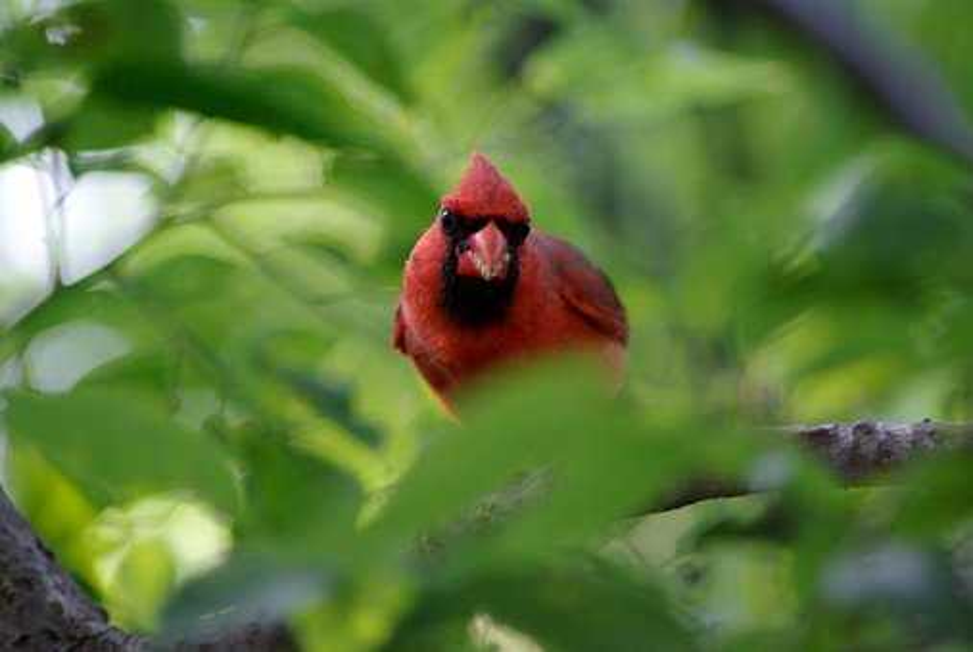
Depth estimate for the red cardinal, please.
Around 32.9 inches
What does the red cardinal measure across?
Around 2.8 inches
